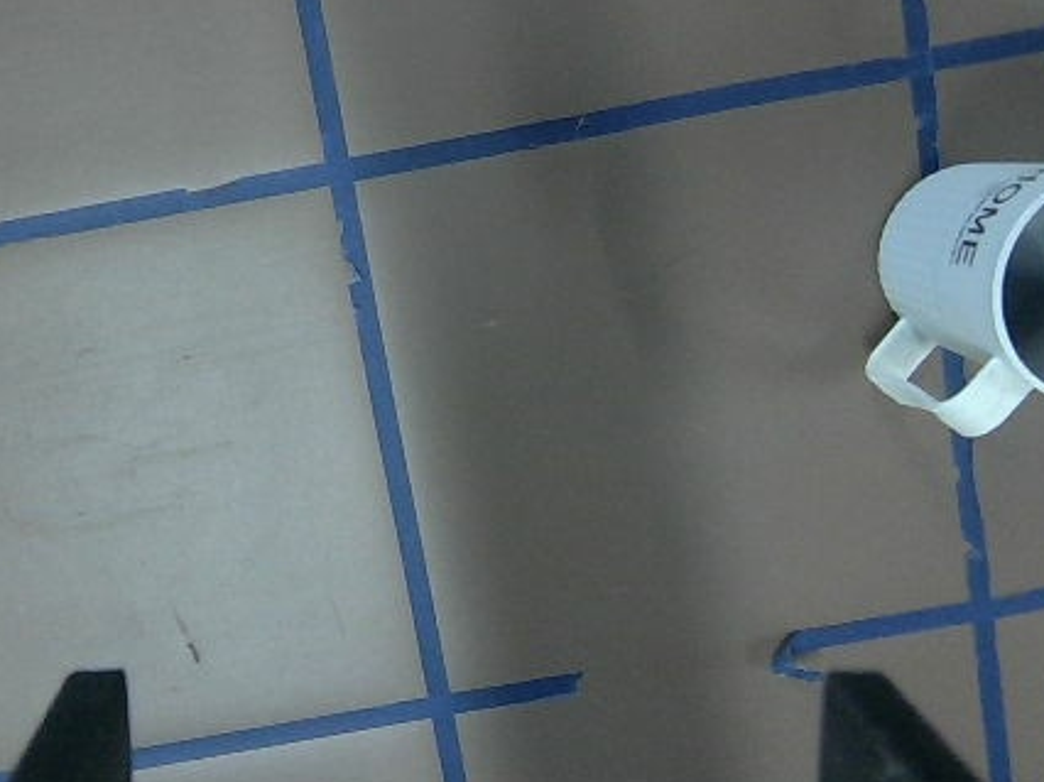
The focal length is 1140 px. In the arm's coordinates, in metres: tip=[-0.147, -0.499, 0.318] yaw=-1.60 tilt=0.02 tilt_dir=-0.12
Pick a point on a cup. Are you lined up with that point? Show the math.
Cup: pixel (991, 297)
Spot straight below the gripper: (413, 359)
Offset right in the picture: about 0.190 m
Offset up in the picture: about 0.031 m
Picture right, in the arm's axes = (cos(yaw), sin(yaw)) = (cos(-1.60), sin(-1.60)) = (-0.029, -1.000)
Picture up, in the arm's axes = (-sin(yaw), cos(yaw)) = (1.000, -0.029)
Move = offset right * picture right + offset up * picture up = 0.190 * (-0.029, -1.000) + 0.031 * (1.000, -0.029) = (0.025, -0.191) m
Goal = tip + move = (-0.147, -0.499) + (0.025, -0.191) = (-0.122, -0.690) m
Distance to move = sqrt(0.025^2 + (-0.191)^2) = 0.193 m
Lined up (within 0.02 m)? 0.193 >= 0.02, so no
